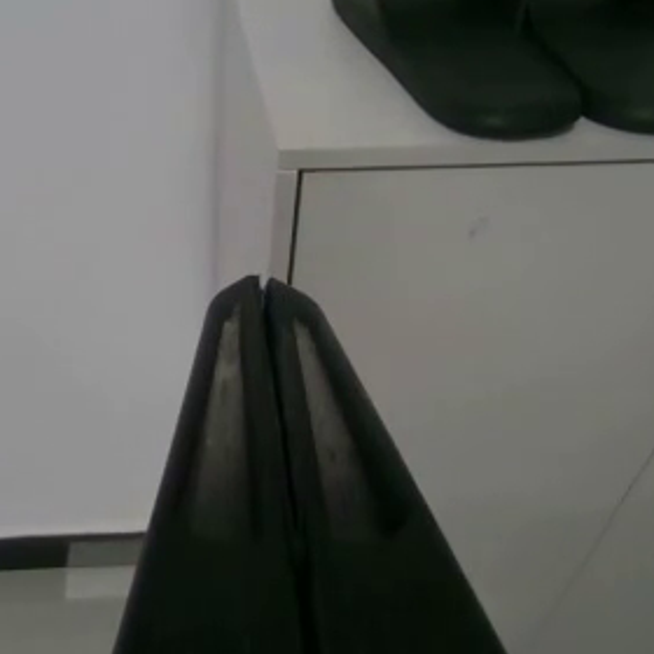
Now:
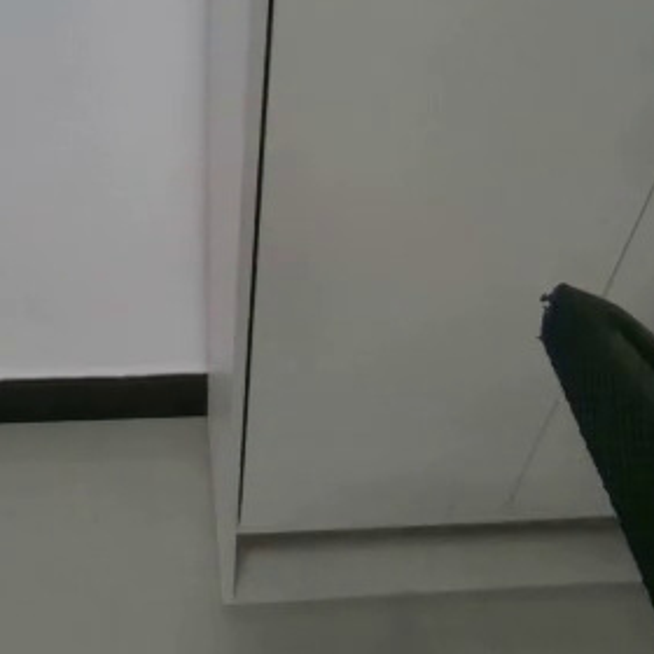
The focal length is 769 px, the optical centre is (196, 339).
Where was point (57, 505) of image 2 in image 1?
out of view
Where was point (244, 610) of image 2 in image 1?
out of view
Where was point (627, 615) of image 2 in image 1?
out of view
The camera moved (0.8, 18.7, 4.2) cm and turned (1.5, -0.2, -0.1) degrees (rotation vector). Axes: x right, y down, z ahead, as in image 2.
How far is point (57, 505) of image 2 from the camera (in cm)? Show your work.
Same point in image 1: out of view, so can't triangulate
Depth ~ 72.9 cm
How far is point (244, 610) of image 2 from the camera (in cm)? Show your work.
Same point in image 1: out of view, so can't triangulate
Depth ~ 66.2 cm
